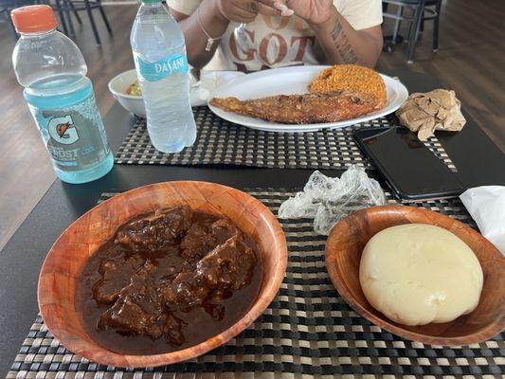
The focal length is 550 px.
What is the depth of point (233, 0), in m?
0.810
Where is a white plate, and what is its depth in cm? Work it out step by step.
Location: (294, 86)
Endpoints: (210, 94), (405, 99)
Size in the image = √((405 - 210)² + (99 - 94)²) = 195 px
Physical size ≈ 29.3 cm
Depth = focal length × physical size / size in the image = 550 × 29.3 / 195 = 82.6 cm
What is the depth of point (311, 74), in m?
0.853
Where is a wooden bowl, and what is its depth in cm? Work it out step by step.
Location: (119, 214)
Endpoints: (38, 297), (277, 222)
Size in the image = √((277 - 38)² + (297 - 222)²) = 250 px
Physical size ≈ 22.2 cm
Depth = focal length × physical size / size in the image = 550 × 22.2 / 250 = 48.8 cm
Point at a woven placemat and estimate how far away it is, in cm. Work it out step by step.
Location: (258, 146)
Endpoints: (121, 146), (442, 149)
Size in the image = √((442 - 121)² + (149 - 146)²) = 321 px
Physical size ≈ 40.6 cm
Depth = focal length × physical size / size in the image = 550 × 40.6 / 321 = 69.6 cm
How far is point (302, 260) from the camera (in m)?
0.536
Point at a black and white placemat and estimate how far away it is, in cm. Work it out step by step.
Location: (291, 330)
Endpoints: (18, 356), (499, 337)
Size in the image = √((499 - 18)² + (356 - 337)²) = 481 px
Physical size ≈ 40.3 cm
Depth = focal length × physical size / size in the image = 550 × 40.3 / 481 = 46.1 cm
